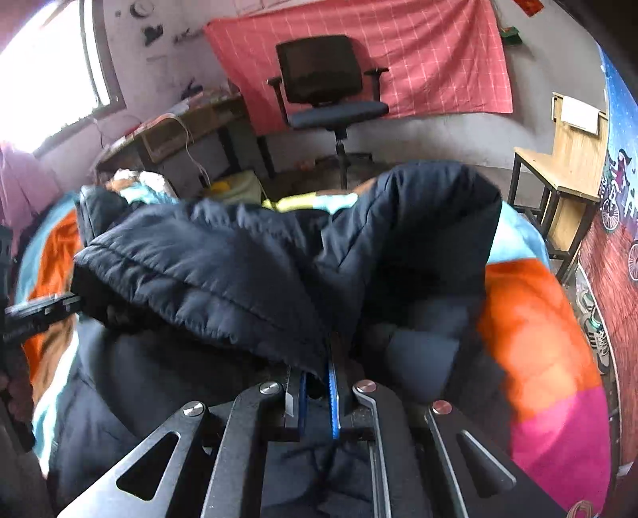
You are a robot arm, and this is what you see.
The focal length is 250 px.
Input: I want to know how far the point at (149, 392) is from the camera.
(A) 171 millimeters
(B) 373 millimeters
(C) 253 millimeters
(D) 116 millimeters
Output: D
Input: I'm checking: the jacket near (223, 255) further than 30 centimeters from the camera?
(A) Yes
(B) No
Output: B
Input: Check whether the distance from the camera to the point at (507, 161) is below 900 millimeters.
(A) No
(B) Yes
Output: A
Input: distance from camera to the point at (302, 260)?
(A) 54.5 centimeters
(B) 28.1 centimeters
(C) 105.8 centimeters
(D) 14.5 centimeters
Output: D
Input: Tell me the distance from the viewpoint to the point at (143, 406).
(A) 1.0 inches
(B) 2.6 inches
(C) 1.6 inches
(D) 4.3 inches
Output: D
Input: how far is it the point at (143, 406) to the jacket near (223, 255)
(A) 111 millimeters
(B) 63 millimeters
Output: A
